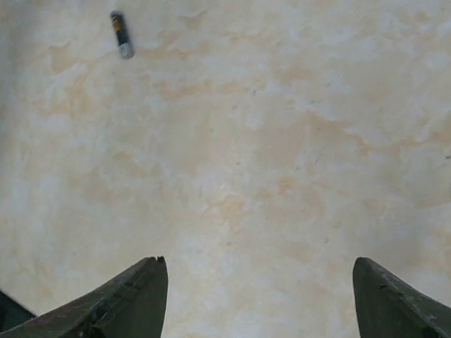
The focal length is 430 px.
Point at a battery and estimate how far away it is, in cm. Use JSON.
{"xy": [117, 19], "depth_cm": 36.7}
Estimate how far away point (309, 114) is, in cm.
30.5
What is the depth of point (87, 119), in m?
0.39
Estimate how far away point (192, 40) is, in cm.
34.5
